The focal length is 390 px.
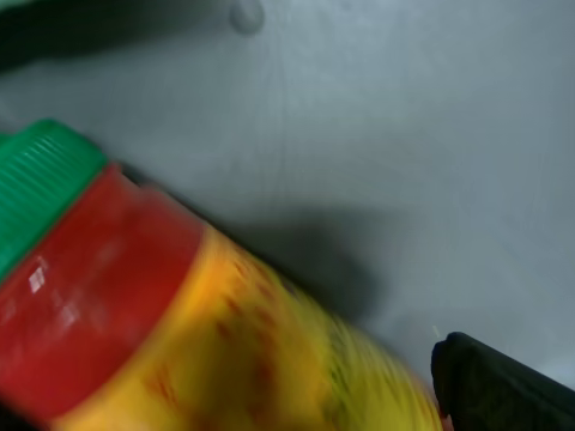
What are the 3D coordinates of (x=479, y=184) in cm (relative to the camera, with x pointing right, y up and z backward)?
(5.3, 0.8, -11.1)

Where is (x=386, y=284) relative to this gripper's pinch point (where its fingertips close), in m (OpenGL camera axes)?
(0.040, 0.012, -0.031)

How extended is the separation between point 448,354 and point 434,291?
0.032 meters

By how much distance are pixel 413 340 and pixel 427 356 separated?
1.0 cm

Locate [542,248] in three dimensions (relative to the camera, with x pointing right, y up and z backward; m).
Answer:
(0.079, -0.010, -0.127)

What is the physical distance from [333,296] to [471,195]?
50mm

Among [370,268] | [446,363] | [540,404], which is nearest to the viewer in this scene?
[540,404]

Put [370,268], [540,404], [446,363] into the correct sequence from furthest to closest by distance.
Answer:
1. [370,268]
2. [446,363]
3. [540,404]

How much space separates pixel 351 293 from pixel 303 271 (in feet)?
0.062

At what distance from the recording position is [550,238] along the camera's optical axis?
12.6 centimetres

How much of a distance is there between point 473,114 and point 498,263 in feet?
0.169

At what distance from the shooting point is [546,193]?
4.59 inches

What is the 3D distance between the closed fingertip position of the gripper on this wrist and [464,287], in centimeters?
7.5

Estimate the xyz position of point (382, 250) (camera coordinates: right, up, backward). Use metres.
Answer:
(0.028, -0.011, -0.120)

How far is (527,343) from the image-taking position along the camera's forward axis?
149mm

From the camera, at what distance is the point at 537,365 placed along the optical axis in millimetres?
156

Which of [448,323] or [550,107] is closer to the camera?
[550,107]

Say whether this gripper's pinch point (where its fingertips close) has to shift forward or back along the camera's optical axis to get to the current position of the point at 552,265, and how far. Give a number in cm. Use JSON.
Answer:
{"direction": "forward", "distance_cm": 3.7}

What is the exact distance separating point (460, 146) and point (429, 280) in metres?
0.044

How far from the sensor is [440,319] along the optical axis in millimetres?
135

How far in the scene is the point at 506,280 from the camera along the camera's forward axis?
0.132m

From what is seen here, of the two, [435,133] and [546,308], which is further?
[546,308]

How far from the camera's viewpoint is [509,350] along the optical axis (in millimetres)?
149

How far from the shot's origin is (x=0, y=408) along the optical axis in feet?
0.220

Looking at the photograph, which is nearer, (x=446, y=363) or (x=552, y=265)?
(x=446, y=363)

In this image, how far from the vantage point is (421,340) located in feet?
0.458
